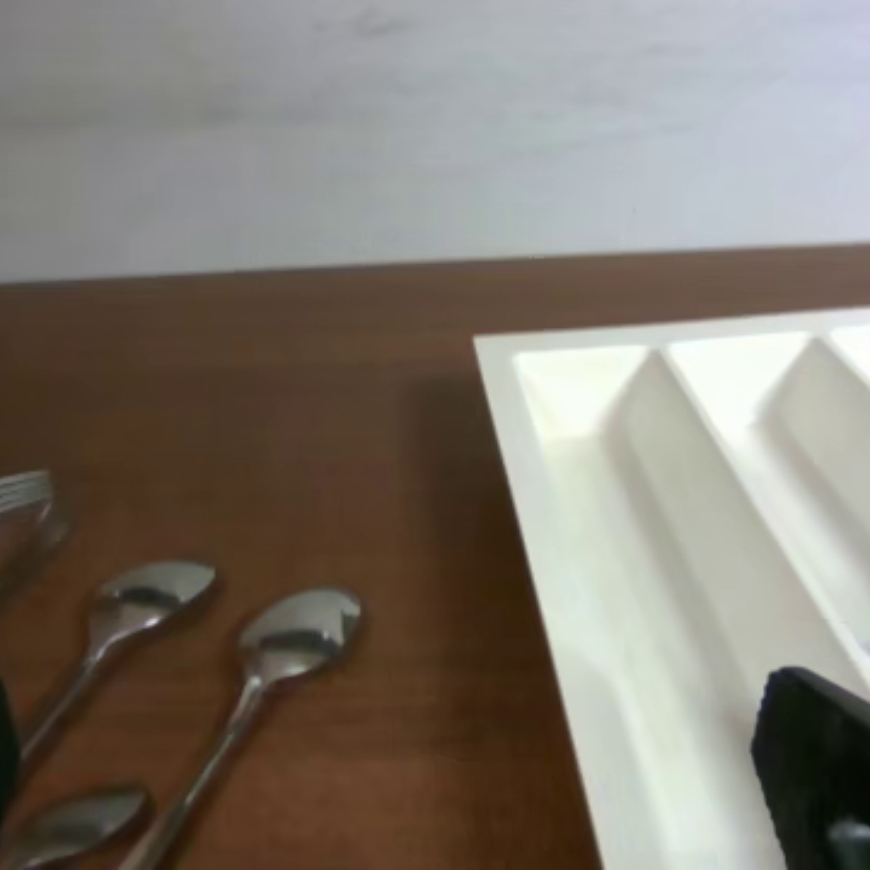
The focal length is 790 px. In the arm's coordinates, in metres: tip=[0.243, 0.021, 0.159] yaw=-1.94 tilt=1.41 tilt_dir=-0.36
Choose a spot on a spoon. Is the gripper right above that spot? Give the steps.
Spoon: pixel (296, 639)
Where the gripper would land: below the picture
Error right in the picture ≈ -0.049 m
Error up in the picture ≈ 0.156 m
Picture right, in the arm's axes = (cos(yaw), sin(yaw)) = (cos(-1.94), sin(-1.94)) = (-0.361, -0.933)
Picture up, in the arm's axes = (-sin(yaw), cos(yaw)) = (0.933, -0.361)
Move = error right * picture right + error up * picture up = -0.049 * (-0.361, -0.933) + 0.156 * (0.933, -0.361) = (0.163, -0.011) m
Target = tip + move = (0.243, 0.021) + (0.163, -0.011) = (0.406, 0.010) m
Length of the move = sqrt(0.163^2 + (-0.011)^2) = 0.163 m
Lined up (within 0.02 m)? 0.163 >= 0.02, so no
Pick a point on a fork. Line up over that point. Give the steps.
Fork: pixel (20, 491)
Where the gripper would land: below the picture
Error right in the picture ≈ -0.207 m
Error up in the picture ≈ 0.264 m
Picture right, in the arm's axes = (cos(yaw), sin(yaw)) = (cos(-1.94), sin(-1.94)) = (-0.361, -0.933)
Picture up, in the arm's axes = (-sin(yaw), cos(yaw)) = (0.933, -0.361)
Move = error right * picture right + error up * picture up = -0.207 * (-0.361, -0.933) + 0.264 * (0.933, -0.361) = (0.321, 0.098) m
Target = tip + move = (0.243, 0.021) + (0.321, 0.098) = (0.564, 0.119) m
Length of the move = sqrt(0.321^2 + 0.098^2) = 0.336 m
Lined up before the move (within 0.02 m)? 0.336 >= 0.02, so no
